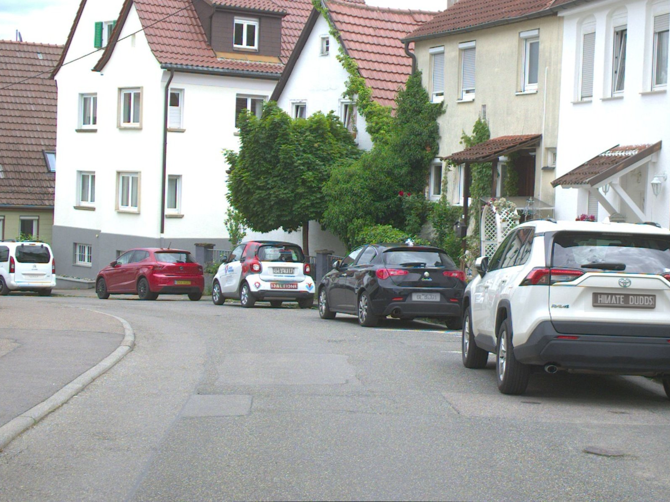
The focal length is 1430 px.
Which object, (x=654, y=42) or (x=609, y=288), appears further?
(x=654, y=42)

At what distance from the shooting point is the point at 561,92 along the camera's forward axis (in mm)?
29349

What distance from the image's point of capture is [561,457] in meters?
9.83

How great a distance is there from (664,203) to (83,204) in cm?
3310

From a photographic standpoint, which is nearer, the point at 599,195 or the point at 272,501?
the point at 272,501

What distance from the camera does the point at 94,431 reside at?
10482mm

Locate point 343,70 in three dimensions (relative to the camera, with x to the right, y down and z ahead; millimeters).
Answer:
(243, -5133, 40996)

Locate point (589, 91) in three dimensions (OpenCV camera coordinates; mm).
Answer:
(5018, -3123, 28233)

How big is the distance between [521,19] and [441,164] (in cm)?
543

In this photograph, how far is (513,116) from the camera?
31.3 meters

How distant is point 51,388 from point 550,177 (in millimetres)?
18701

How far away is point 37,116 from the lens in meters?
59.9

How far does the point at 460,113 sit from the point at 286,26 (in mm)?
17789

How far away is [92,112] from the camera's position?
175 ft

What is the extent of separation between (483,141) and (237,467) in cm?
2408

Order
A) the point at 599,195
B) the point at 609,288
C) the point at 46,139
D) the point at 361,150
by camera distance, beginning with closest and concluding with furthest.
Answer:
the point at 609,288, the point at 599,195, the point at 361,150, the point at 46,139

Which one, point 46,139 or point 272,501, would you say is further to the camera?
point 46,139

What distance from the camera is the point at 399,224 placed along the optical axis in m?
33.9

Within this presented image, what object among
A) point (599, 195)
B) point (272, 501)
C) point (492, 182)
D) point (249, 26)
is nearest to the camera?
point (272, 501)

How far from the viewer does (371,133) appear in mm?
40044

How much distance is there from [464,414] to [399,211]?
23.1m

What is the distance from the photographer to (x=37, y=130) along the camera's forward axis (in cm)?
5956

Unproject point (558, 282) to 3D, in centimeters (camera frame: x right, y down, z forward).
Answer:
(199, 28, 1274)
